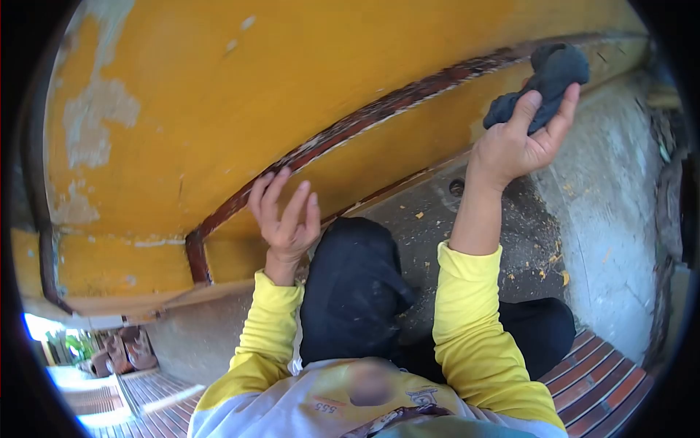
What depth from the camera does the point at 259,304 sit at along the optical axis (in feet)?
1.06

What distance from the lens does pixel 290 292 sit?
33.8cm

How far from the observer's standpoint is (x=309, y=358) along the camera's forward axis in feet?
1.16

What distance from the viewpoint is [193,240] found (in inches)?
13.61

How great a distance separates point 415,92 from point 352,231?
0.20m

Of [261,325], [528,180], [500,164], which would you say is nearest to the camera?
[500,164]

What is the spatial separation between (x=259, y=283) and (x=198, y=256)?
0.475 feet

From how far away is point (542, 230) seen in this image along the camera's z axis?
0.45 meters

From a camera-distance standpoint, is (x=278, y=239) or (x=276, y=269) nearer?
(x=278, y=239)

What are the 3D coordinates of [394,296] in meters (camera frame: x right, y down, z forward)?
(0.062, 0.130, 0.323)

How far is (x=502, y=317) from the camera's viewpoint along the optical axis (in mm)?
246

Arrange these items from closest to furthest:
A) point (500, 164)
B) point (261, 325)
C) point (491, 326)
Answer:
1. point (500, 164)
2. point (491, 326)
3. point (261, 325)

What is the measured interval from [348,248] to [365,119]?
16.2 centimetres

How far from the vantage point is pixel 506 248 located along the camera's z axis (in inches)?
19.84

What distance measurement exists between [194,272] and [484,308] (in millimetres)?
477

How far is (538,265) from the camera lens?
0.46 m

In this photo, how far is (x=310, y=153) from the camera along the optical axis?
10.97 inches

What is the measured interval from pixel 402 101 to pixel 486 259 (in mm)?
213

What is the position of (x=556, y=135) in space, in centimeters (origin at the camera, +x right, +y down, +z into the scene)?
(17.9, -6.7, 12.8)

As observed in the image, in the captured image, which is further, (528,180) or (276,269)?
(528,180)

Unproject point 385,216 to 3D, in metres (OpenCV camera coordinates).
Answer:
(0.089, 0.016, 0.641)

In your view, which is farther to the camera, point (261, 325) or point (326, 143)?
point (261, 325)

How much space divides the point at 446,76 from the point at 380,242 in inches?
9.09
